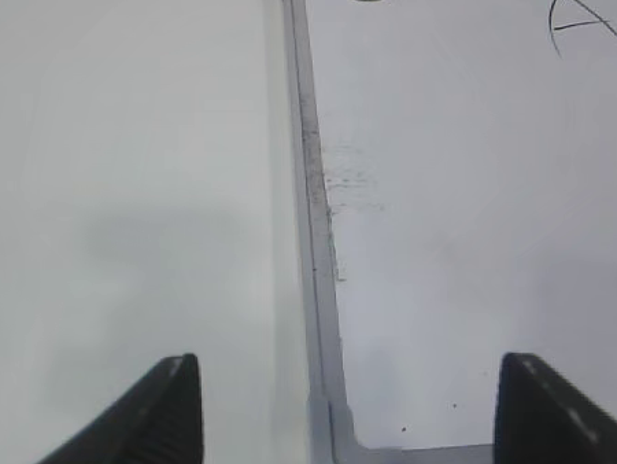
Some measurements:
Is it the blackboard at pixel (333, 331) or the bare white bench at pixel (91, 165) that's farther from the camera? The bare white bench.
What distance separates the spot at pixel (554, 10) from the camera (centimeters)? 51.4cm.
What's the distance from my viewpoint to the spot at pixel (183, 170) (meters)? 0.422m.
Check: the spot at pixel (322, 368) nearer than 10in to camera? No.
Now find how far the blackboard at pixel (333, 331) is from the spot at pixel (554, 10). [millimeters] 329mm.
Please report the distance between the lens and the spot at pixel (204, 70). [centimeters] 48.1cm.
